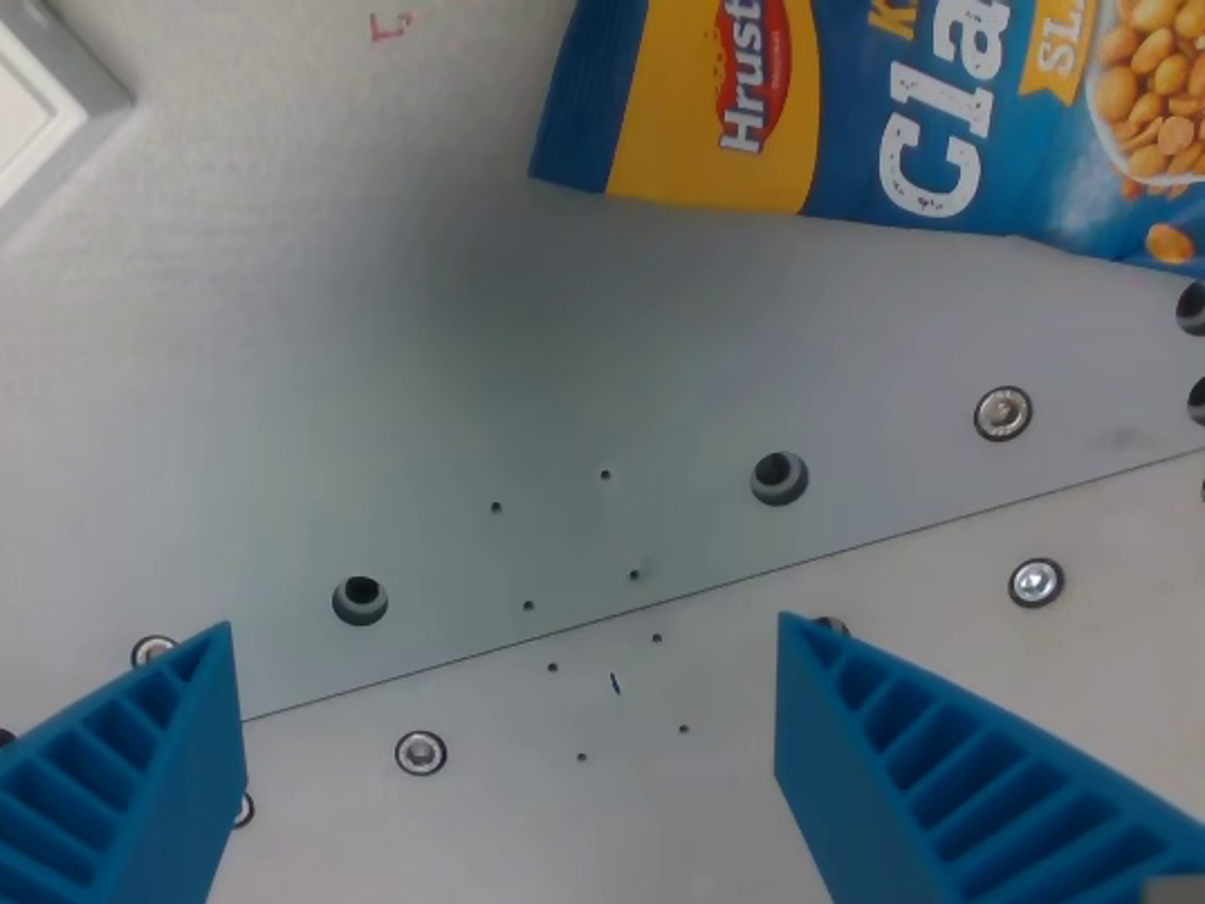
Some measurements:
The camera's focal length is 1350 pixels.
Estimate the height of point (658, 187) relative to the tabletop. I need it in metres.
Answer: 0.033 m
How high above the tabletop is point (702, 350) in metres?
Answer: 0.000 m
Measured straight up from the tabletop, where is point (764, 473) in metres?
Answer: 0.000 m
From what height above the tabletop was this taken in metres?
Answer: 0.402 m
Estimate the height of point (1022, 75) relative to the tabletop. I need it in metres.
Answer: 0.030 m
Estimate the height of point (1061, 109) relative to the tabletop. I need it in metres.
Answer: 0.029 m
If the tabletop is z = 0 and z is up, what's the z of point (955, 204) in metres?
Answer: 0.028 m
